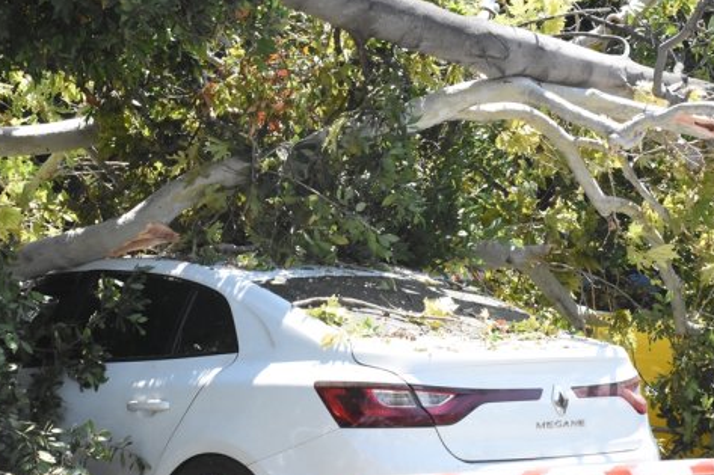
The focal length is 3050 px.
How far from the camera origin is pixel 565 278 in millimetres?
19062

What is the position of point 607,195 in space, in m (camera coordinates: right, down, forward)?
(1.52, -0.26, 18.52)

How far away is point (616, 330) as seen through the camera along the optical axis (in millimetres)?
18353

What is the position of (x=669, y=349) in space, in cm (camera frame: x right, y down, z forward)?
(197, 70, 1919)

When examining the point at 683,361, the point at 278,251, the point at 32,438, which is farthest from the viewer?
the point at 683,361

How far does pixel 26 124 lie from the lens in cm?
1935

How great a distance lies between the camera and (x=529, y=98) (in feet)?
53.5

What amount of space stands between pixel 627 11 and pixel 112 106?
4096 mm

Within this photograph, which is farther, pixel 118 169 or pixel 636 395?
pixel 118 169

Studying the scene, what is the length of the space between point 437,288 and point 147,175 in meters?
2.46

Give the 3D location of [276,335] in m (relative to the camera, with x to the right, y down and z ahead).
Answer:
(-0.34, 0.42, 12.93)

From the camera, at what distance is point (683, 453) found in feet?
56.9

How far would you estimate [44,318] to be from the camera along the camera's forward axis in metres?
14.7

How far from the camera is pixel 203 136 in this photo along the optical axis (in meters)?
15.6

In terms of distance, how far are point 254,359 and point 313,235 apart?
1.95m

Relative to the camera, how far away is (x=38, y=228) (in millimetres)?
18010

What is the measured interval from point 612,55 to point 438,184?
220cm

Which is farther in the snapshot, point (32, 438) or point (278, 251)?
point (278, 251)

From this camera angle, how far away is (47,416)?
45.5 ft

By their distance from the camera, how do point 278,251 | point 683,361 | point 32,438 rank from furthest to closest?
point 683,361 → point 278,251 → point 32,438

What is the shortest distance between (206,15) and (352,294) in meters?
1.77

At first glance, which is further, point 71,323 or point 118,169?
point 118,169

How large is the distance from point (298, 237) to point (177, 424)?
6.06ft
